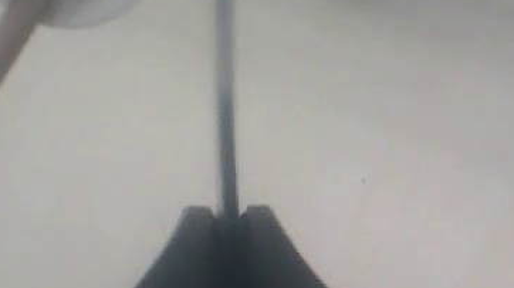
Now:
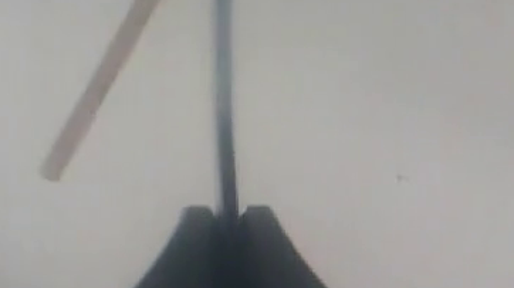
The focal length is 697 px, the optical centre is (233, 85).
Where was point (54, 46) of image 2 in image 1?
out of view
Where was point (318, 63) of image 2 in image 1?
[201, 124]
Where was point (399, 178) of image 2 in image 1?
hidden
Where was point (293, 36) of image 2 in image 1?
[169, 90]
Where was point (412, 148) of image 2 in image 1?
[313, 227]
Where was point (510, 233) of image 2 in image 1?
out of view
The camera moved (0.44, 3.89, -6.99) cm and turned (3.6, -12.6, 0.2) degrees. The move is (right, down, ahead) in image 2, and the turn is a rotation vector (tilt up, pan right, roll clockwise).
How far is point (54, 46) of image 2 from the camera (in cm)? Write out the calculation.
Match in image 1: out of view, so can't triangulate
Depth by eye ≈ 38.9 cm
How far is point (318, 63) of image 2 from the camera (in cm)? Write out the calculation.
Match in image 1: (201, 124)
Lens distortion: small
Without the rotation = (201, 124) rotated by (-3.6, 12.6, -0.2) degrees = (356, 169)
Parallax in y = 169 − 63 = 106 px
Pixels from centre = 169 − 85 = 84 px
Depth = (focal length × move down − pixels from centre × move ahead) / parallax = (697 × 3.89 − 84 × (-6.99)) / 106 = (2711.33 − (-587.16)) / 106 = 3298.49 / 106 = 31.1 cm
